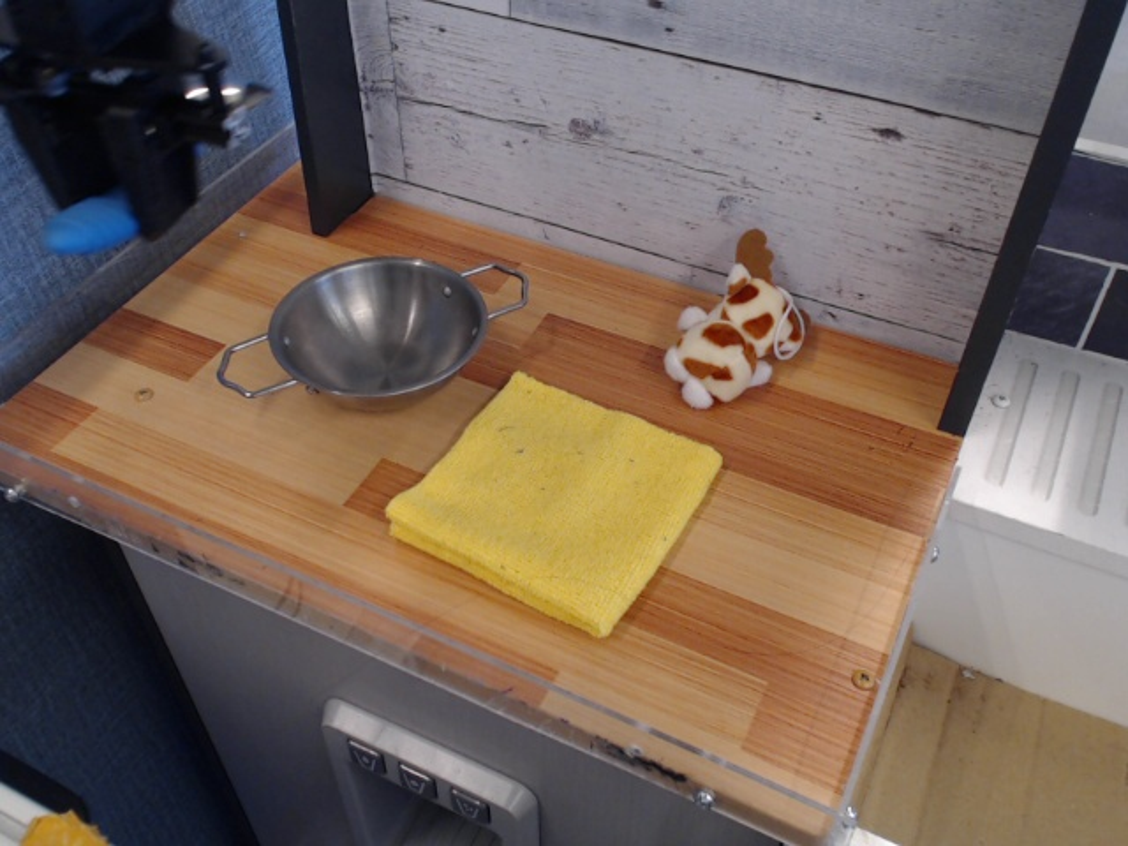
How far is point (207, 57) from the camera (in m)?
0.320
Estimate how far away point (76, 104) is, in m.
0.343
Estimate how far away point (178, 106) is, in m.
0.335
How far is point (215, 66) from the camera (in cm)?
31.7
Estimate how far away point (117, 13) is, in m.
0.324
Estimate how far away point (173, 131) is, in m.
0.339
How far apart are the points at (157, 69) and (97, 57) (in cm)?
1.8
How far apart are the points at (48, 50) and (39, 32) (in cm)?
0.5
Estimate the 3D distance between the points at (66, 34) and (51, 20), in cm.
0.5
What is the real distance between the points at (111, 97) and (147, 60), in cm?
2.8
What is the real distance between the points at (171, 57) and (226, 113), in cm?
2.2
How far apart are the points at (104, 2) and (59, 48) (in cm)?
2.0
